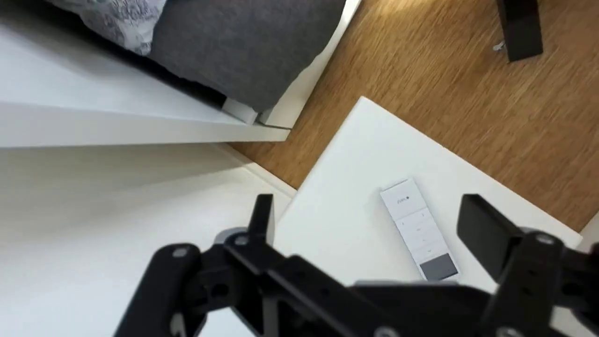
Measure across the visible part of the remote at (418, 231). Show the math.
Actual size ≈ 4.2 cm
Opposite edges: (403, 240), (436, 223)
Apparent size = √((436 - 403)² + (240 - 223)²) = 37 px
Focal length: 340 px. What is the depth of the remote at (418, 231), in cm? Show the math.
Depth = focal length × actual size / apparent size = 340 × 4.2 / 37 = 38.6 cm
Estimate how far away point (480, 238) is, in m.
0.14
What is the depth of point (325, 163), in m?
0.43
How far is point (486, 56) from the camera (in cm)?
94.2
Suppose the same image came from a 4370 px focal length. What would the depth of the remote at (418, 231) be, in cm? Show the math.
Depth = focal length × actual size / apparent size = 4370 × 4.2 / 37 = 496.1 cm
